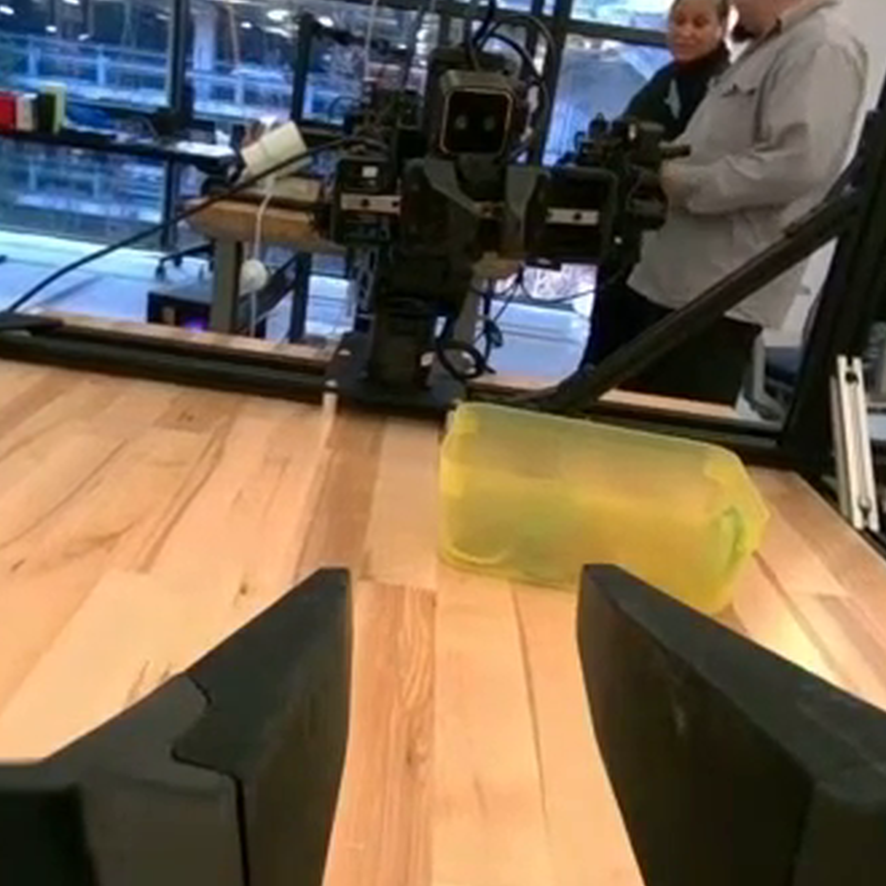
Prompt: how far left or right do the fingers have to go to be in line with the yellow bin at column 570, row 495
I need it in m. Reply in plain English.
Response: The TCP must translate sideways to align with the yellow bin, by 0.087 m to the right.

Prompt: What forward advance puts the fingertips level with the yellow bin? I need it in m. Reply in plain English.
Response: The approach depth from the fingertips to the yellow bin is about 0.356 m.

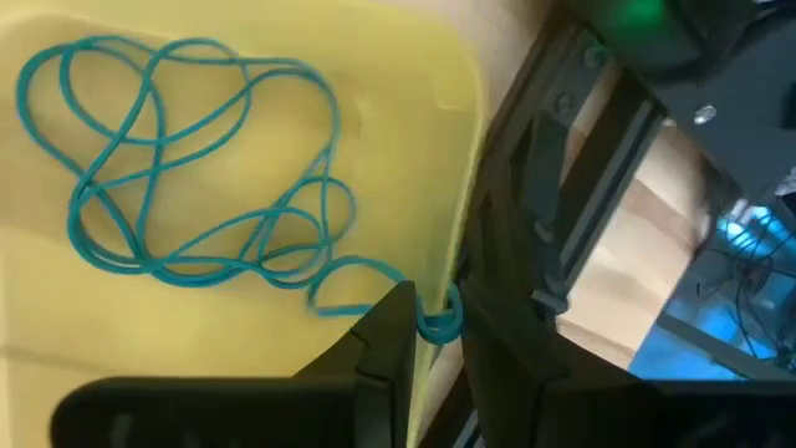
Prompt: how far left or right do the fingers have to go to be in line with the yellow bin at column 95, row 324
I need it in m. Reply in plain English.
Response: The TCP must translate sideways to align with the yellow bin, by 0.117 m to the left.

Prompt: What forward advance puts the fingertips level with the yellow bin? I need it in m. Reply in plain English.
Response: The approach depth from the fingertips to the yellow bin is about 0.023 m.

